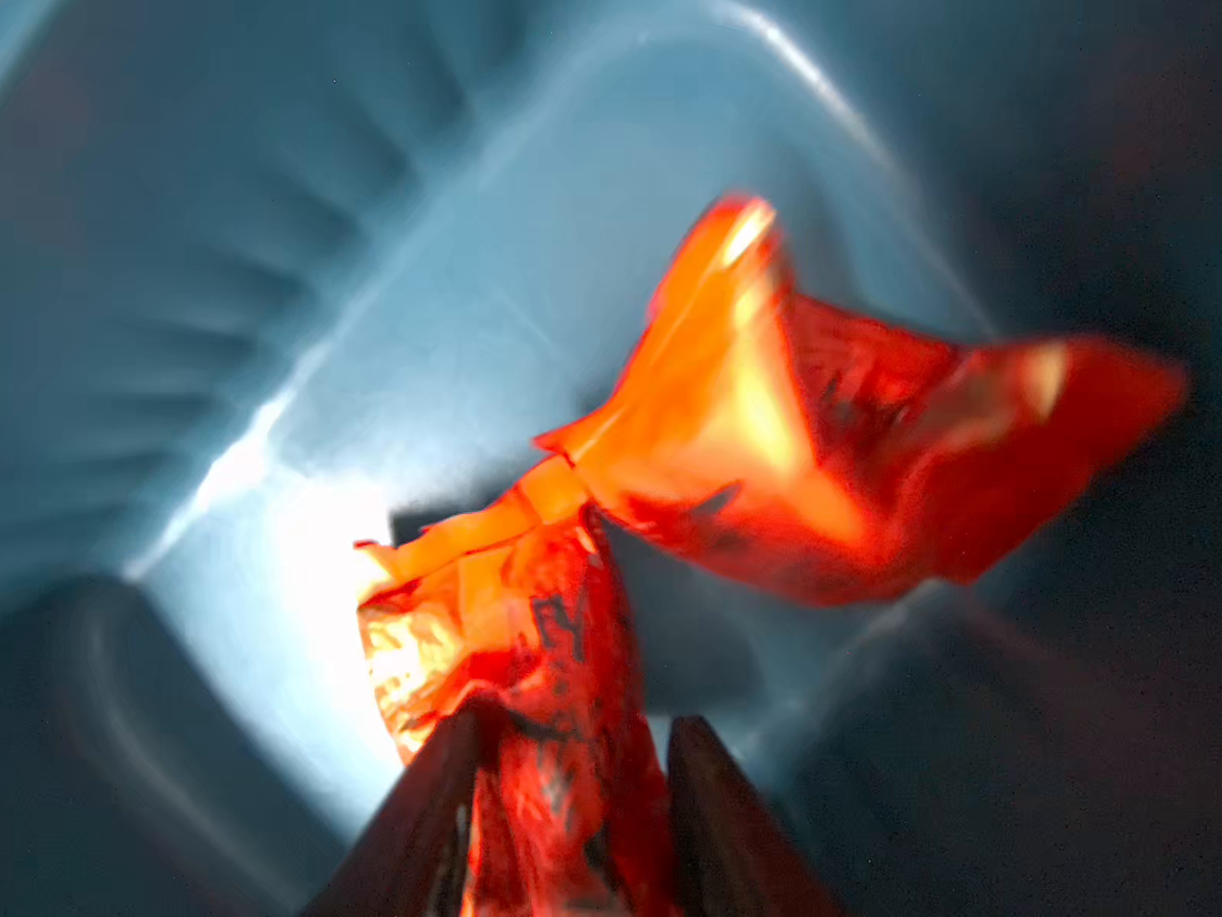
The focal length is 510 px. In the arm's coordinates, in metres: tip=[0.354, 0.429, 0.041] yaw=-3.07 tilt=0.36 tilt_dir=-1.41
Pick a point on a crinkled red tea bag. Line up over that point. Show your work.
Crinkled red tea bag: pixel (541, 628)
Where the gripper would land: (581, 742)
Offset right in the image: about -0.007 m
Offset up in the image: about 0.025 m
Image right, in the arm's axes = (cos(yaw), sin(yaw)) = (cos(-3.07), sin(-3.07)) = (-0.997, -0.072)
Image up, in the arm's axes = (-sin(yaw), cos(yaw)) = (0.072, -0.997)
Move = offset right * image right + offset up * image up = -0.007 * (-0.997, -0.072) + 0.025 * (0.072, -0.997) = (0.009, -0.024) m
Goal = tip + move = (0.354, 0.429) + (0.009, -0.024) = (0.363, 0.405) m
Distance to move = sqrt(0.009^2 + (-0.024)^2) = 0.026 m
Already lined up (within 0.02 m)? 0.026 >= 0.02, so no
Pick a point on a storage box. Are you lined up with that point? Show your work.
Storage box: pixel (105, 319)
Where the gripper would land: (581, 742)
Offset right in the image: about -0.072 m
Offset up in the image: about 0.070 m
Image right, in the arm's axes = (cos(yaw), sin(yaw)) = (cos(-3.07), sin(-3.07)) = (-0.997, -0.072)
Image up, in the arm's axes = (-sin(yaw), cos(yaw)) = (0.072, -0.997)
Move = offset right * image right + offset up * image up = -0.072 * (-0.997, -0.072) + 0.070 * (0.072, -0.997) = (0.077, -0.065) m
Goal = tip + move = (0.354, 0.429) + (0.077, -0.065) = (0.431, 0.364) m
Distance to move = sqrt(0.077^2 + (-0.065)^2) = 0.101 m
Lined up (within 0.02 m)? 0.101 >= 0.02, so no
